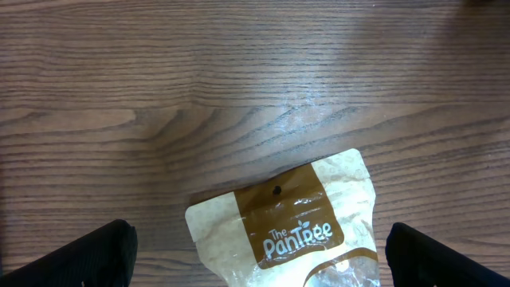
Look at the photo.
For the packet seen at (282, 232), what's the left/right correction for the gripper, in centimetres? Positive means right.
2.1
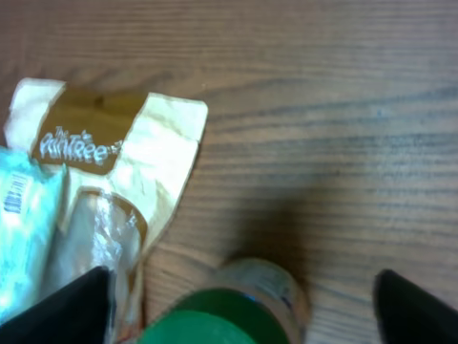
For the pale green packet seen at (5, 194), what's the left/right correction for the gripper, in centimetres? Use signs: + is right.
-15.3
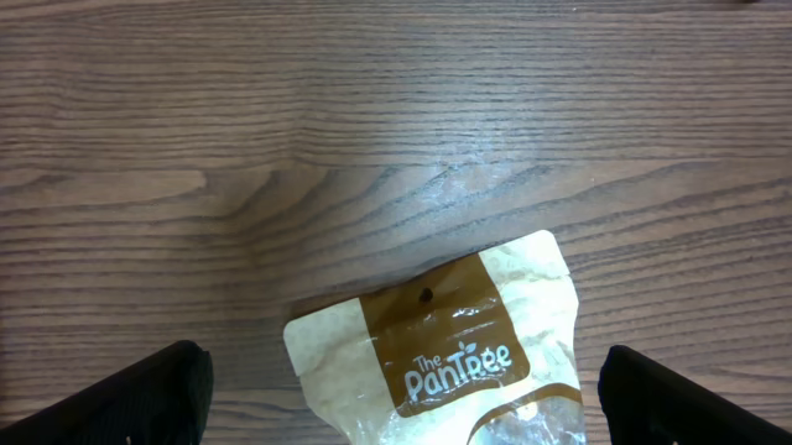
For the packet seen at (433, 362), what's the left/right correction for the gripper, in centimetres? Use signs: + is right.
1.9
